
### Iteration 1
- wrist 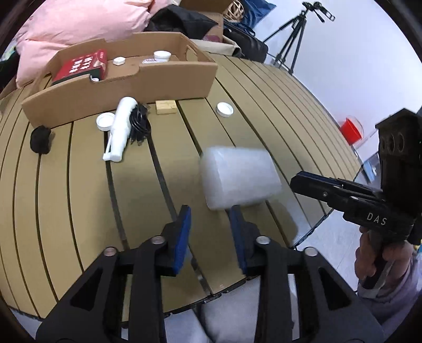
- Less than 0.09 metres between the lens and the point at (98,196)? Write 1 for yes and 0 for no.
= 0
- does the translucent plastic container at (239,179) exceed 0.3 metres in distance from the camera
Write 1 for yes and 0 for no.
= 0

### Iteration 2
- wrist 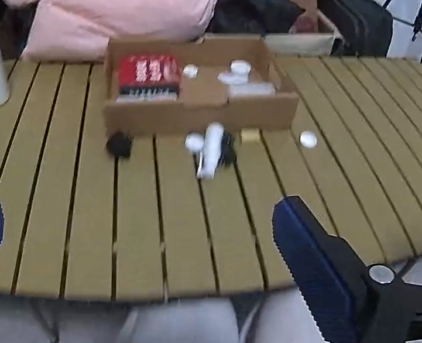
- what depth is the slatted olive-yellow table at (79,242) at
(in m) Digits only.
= 0.414
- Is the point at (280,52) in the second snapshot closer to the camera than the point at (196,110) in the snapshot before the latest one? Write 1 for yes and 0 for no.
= 0
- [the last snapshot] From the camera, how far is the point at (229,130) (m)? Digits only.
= 0.574
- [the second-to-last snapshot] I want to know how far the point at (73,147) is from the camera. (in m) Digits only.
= 0.155
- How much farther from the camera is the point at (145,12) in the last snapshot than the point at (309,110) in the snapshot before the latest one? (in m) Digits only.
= 0.210
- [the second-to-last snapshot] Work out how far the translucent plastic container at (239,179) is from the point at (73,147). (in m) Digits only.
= 0.207
